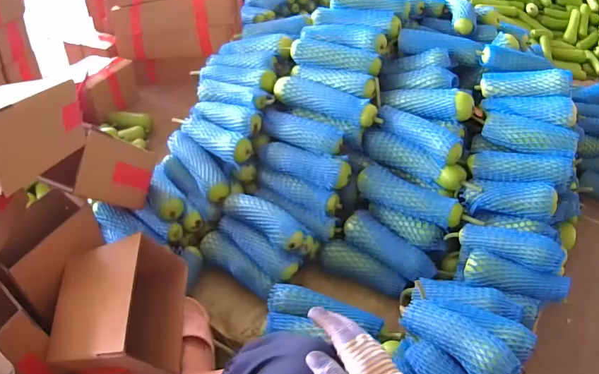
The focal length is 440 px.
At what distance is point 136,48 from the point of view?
169.1cm

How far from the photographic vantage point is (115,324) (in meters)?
0.66

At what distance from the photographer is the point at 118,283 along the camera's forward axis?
707 mm

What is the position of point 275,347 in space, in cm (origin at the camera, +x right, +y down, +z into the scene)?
(-2.8, 18.9, 48.6)

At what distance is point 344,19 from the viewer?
3.700 ft

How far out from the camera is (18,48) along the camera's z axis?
134.8 centimetres

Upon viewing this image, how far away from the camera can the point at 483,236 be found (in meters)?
0.85

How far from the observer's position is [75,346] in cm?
67.2

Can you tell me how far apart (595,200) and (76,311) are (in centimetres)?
139.2

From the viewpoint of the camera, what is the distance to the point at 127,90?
164.7cm

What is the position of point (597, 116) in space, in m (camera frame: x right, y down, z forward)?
(0.888, -0.196, 1.059)

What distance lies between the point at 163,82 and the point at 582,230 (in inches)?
65.82

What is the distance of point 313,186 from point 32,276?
2.176 feet

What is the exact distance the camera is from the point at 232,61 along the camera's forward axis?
3.884 feet

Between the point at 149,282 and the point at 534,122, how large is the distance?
890mm

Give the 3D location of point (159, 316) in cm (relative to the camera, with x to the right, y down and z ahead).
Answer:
(-26.6, 25.2, 77.8)

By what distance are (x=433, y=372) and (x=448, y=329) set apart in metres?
0.08
